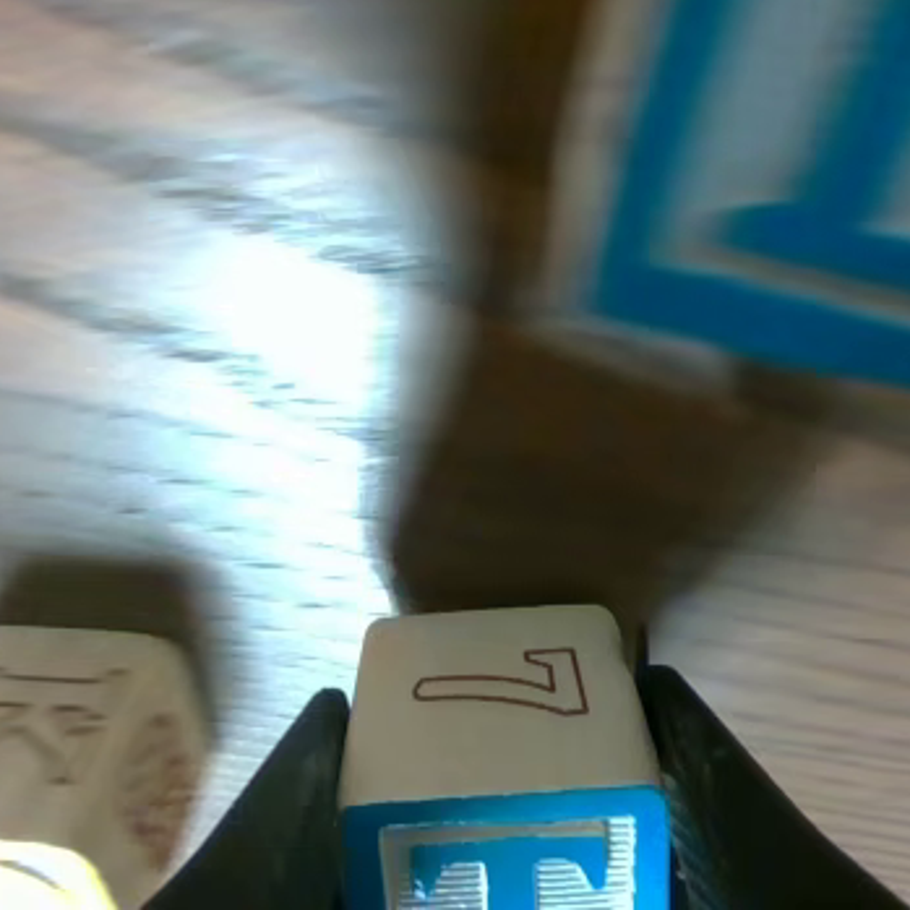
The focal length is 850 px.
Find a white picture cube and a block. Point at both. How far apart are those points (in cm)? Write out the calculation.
White picture cube: at (22, 807), depth ≈ 9.0 cm
Block: at (501, 807), depth ≈ 7.4 cm
Offset in the image plane ≈ 5.2 cm
Depth offset = 9.0 - 7.4 = 1.6 cm
Total distance = √(offset in the image plane² + depth offset²) = √(5.2² + 1.6²) = 5.4 cm
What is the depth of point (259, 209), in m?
0.079
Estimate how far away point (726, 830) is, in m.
0.062
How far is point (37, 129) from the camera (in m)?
0.076
